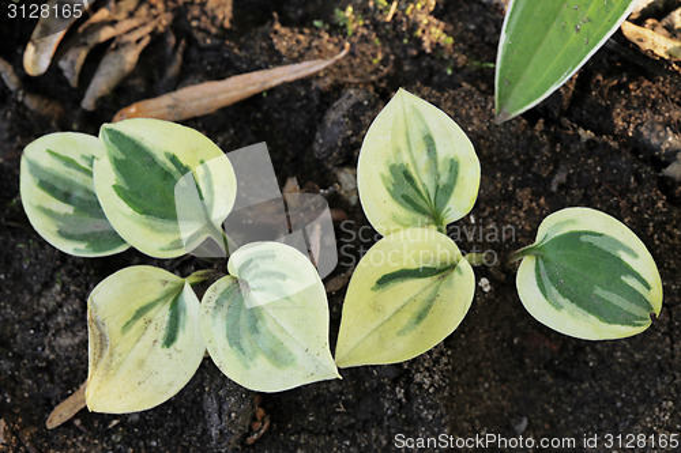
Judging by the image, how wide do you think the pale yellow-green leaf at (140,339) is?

3.9cm

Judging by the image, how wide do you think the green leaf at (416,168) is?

4.0cm

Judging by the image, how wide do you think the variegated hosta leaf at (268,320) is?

4.0cm

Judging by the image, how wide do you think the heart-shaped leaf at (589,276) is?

4.0cm

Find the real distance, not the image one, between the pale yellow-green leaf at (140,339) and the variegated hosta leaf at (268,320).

4.5cm

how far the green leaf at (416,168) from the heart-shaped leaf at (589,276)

6.5cm

